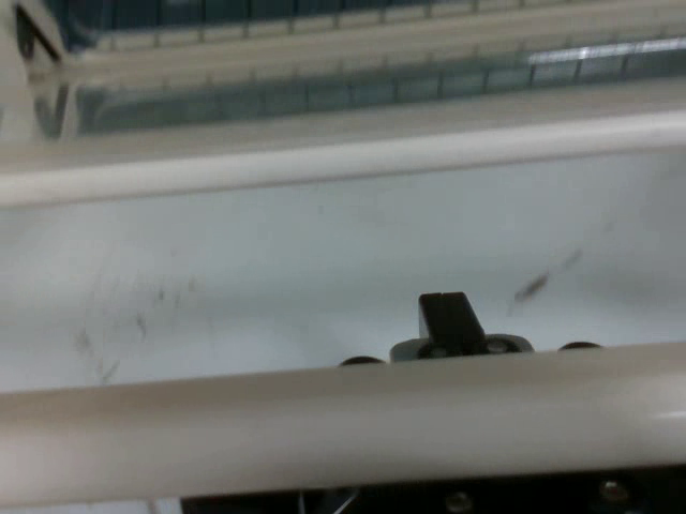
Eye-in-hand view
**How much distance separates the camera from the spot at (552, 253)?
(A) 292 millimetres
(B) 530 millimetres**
(A) 292 millimetres

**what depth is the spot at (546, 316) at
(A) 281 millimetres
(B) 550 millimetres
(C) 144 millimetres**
(A) 281 millimetres

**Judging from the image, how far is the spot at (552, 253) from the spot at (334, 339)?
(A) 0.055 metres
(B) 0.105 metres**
(B) 0.105 metres

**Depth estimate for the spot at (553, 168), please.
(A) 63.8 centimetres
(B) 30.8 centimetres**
(B) 30.8 centimetres

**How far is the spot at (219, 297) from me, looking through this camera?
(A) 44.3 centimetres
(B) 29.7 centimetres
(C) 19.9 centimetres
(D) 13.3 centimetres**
(B) 29.7 centimetres

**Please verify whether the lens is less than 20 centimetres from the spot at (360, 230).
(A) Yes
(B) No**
(B) No

